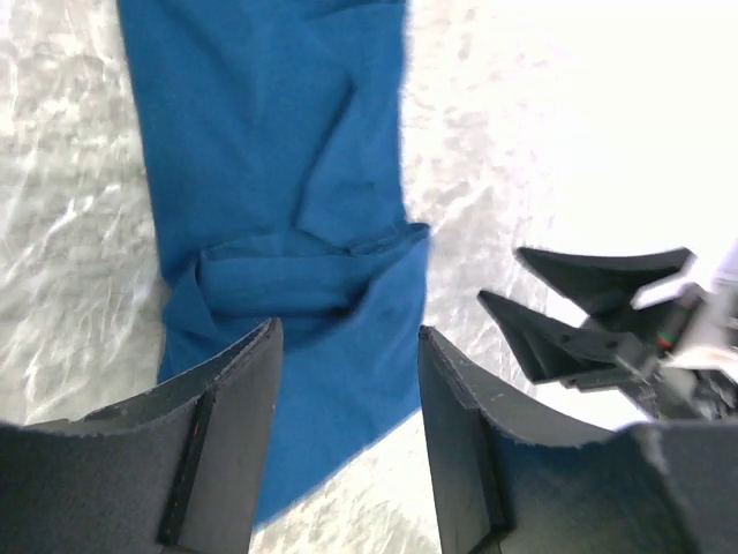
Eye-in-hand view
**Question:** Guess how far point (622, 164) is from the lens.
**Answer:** 718 millimetres from the camera.

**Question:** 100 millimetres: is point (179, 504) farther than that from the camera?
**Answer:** no

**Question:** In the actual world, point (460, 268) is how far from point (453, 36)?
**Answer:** It comes to 243 millimetres.

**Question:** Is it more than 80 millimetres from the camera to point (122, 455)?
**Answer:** no

